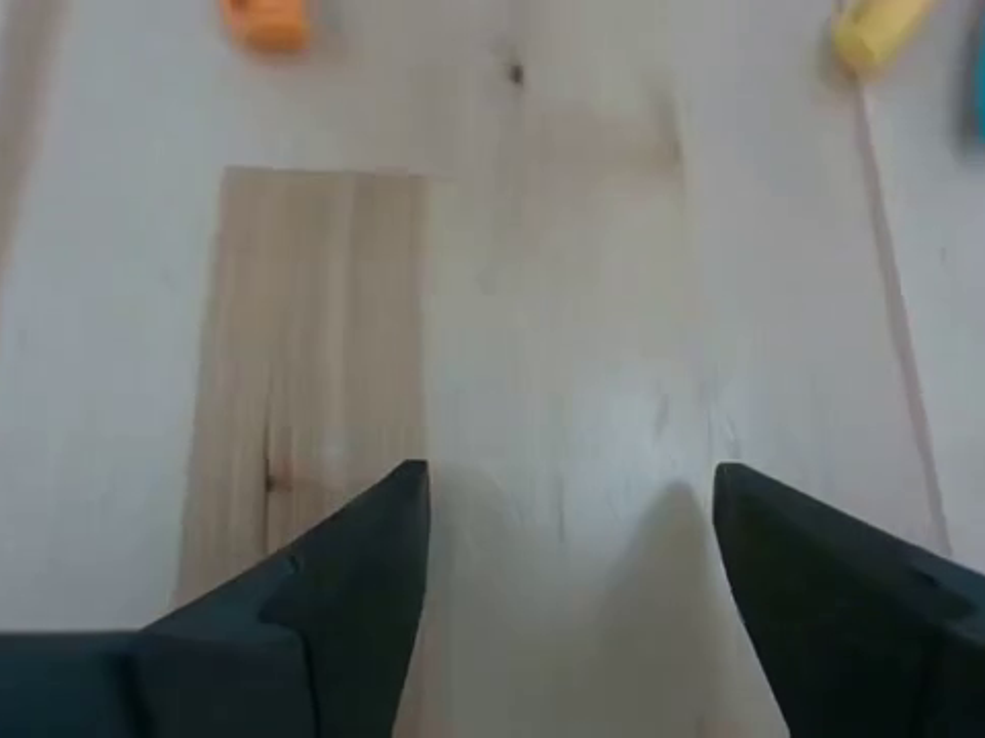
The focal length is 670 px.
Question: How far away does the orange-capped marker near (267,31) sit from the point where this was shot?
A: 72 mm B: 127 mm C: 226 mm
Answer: B: 127 mm

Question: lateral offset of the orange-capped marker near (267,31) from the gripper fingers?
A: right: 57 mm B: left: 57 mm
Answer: B: left: 57 mm

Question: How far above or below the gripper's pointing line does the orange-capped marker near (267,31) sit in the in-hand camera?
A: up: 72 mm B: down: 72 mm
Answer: A: up: 72 mm

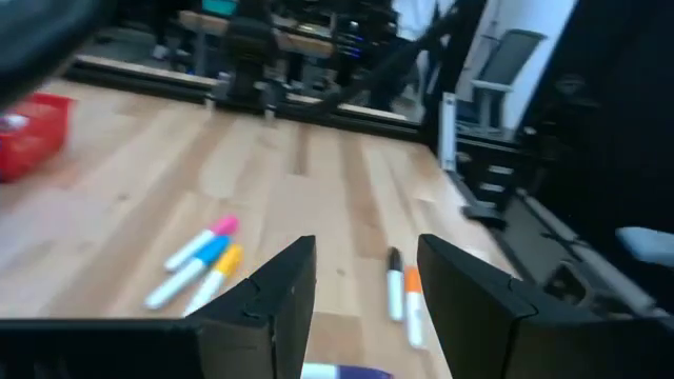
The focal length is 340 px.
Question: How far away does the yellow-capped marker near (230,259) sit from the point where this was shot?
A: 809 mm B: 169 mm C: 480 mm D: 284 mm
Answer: D: 284 mm

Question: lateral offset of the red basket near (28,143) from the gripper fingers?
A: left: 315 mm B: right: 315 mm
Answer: A: left: 315 mm

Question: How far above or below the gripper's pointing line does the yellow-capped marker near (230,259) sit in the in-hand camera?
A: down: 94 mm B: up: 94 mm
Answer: A: down: 94 mm

